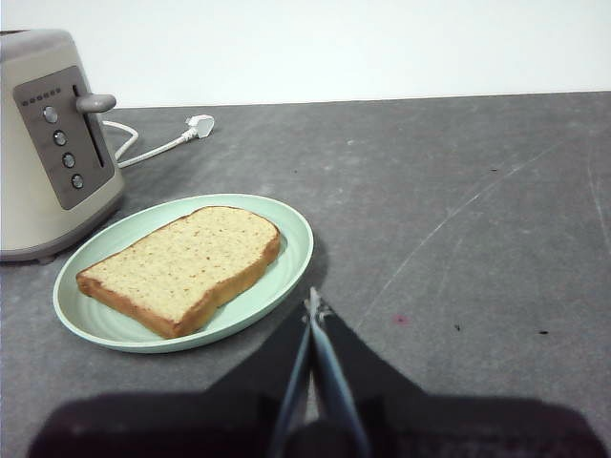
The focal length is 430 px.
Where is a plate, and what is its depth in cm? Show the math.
Location: (94, 322)
Edges: (55, 306), (312, 242)
Apparent span = √((312 − 55)² + (306 − 242)²) = 265 px
Actual span ≈ 19.1 cm
Distance from the camera = focal length × actual span / apparent span = 430 × 19.1 / 265 = 31.0 cm
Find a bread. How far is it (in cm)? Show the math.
Location: (170, 279)
Edges: (119, 311), (274, 225)
Apparent span = √((274 − 119)² + (311 − 225)²) = 177 px
Actual span ≈ 13.9 cm
Distance from the camera = focal length × actual span / apparent span = 430 × 13.9 / 177 = 33.8 cm
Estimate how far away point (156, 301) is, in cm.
30.6
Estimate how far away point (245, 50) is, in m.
0.756
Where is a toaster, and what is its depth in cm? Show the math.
Location: (62, 180)
Edges: (62, 31), (62, 249)
Apparent span = 249 − 31 = 218 px
Actual span ≈ 19.4 cm
Distance from the camera = focal length × actual span / apparent span = 430 × 19.4 / 218 = 38.3 cm
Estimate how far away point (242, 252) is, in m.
0.352
